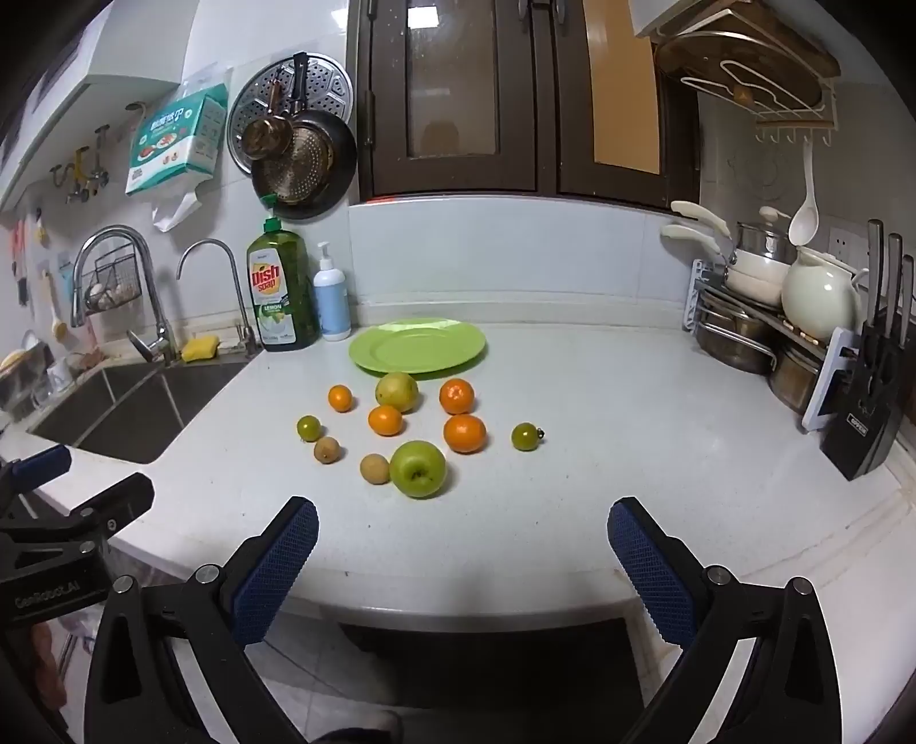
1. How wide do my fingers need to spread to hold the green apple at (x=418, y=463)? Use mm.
49 mm
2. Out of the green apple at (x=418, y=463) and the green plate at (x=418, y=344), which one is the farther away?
the green plate
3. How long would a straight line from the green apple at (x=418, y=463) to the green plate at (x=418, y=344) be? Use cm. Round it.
34 cm
